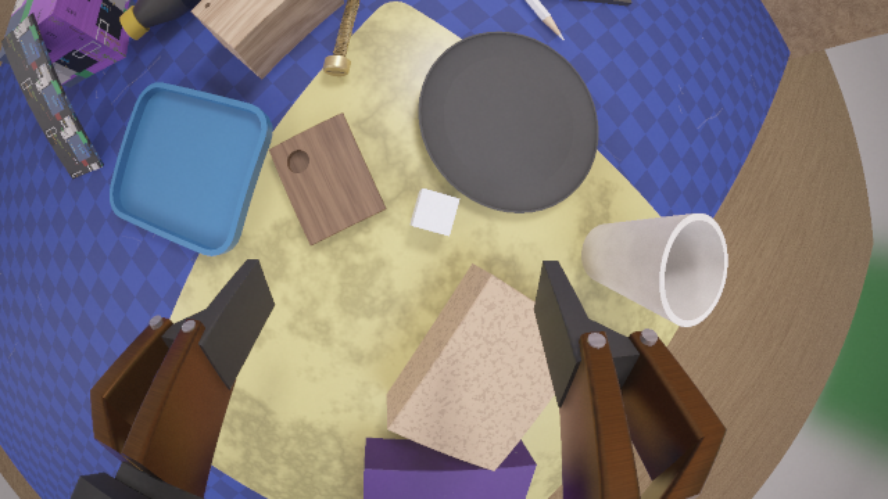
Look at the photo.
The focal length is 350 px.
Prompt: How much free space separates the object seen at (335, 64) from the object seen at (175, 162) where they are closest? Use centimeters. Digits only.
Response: 5.1

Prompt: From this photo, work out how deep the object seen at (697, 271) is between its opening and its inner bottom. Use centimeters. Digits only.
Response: 9.7

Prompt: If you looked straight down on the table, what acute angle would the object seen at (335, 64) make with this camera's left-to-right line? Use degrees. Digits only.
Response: 83

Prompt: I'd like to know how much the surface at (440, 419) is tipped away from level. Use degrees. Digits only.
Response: 0

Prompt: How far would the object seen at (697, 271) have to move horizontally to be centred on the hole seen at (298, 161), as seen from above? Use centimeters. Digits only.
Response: 24.4

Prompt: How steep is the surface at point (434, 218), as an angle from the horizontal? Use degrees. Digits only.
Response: 0

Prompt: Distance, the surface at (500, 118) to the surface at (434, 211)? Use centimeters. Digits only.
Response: 8.9

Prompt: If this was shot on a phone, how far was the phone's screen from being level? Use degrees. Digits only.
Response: 11

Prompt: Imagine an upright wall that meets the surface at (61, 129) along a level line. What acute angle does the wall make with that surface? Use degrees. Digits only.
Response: 44

